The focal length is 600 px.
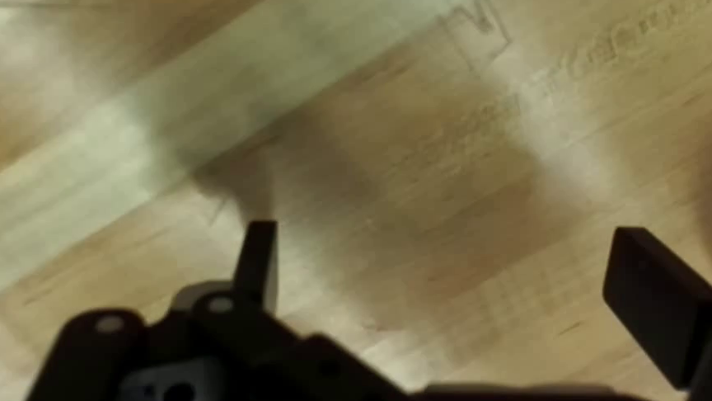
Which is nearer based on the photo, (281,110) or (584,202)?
(281,110)

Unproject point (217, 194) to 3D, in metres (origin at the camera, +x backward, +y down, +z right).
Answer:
(-0.161, -0.002, -0.037)

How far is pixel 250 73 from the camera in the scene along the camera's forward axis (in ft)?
0.495

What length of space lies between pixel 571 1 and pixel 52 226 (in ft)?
0.488

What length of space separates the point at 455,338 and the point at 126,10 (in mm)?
139

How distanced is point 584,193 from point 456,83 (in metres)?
0.057

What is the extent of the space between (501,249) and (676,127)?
0.063 m

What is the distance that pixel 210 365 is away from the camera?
109mm

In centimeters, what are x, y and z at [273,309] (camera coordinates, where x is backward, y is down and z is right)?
(-14.4, 2.6, -2.0)

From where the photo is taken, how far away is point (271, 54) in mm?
150

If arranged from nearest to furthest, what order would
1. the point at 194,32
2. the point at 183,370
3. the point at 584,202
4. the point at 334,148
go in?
the point at 183,370
the point at 194,32
the point at 334,148
the point at 584,202

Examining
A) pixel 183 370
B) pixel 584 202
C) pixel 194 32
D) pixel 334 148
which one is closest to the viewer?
pixel 183 370

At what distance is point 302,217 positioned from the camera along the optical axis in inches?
6.71

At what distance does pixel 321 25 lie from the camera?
0.150 metres

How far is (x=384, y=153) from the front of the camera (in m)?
0.169

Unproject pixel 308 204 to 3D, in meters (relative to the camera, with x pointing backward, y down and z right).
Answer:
(-0.170, 0.001, -0.013)

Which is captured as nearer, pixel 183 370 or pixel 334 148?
pixel 183 370

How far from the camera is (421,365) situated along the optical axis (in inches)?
7.96

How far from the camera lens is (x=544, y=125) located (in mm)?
176

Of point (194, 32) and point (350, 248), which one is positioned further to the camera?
point (350, 248)

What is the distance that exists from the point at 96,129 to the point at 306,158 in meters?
0.054

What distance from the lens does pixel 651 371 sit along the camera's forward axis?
223mm

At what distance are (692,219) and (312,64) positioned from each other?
134mm
